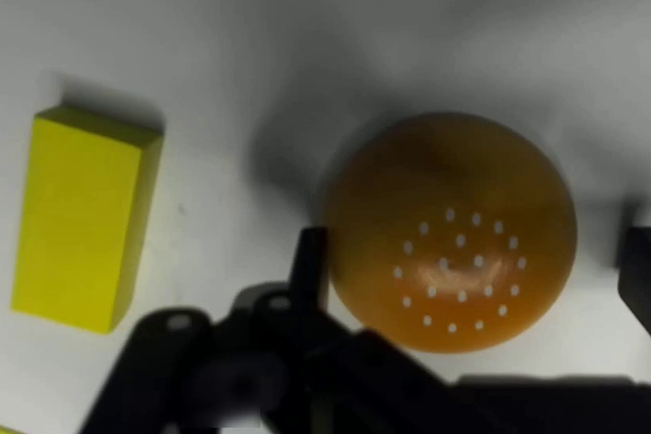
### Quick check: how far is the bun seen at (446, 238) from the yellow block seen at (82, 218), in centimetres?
9.3 centimetres

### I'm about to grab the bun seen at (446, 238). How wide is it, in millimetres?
64 millimetres

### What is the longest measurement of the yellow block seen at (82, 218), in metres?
0.062 metres

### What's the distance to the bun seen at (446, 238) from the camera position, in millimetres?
140 millimetres

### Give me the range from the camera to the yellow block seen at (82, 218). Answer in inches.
5.8 inches

